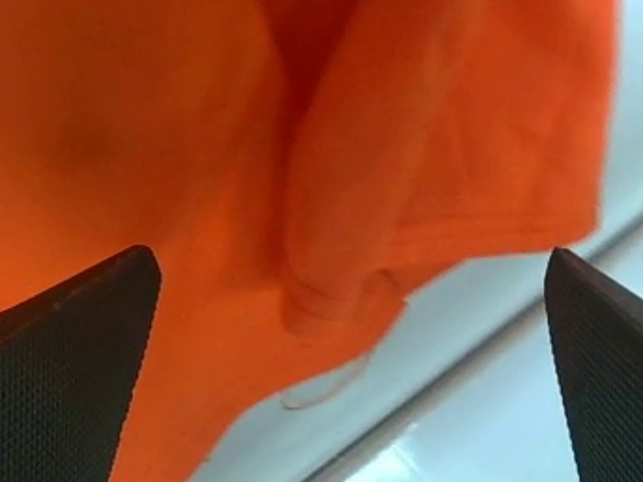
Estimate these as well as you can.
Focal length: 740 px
(1) Next: depth of the spot at [501, 258] minus depth of the spot at [404, 23]. (in cm)
Solution: 10.0 cm.
(2) Let me check the distance from the spot at [554, 200] to the spot at [404, 23]. (in cm)
Solution: 9.3 cm.
(3) Figure out the depth difference between the spot at [571, 226] and the closer spot at [593, 32]
(in cm)
Solution: 4.6 cm.
(4) Range to the spot at [283, 316]? (in cm)
Solution: 20.4 cm.
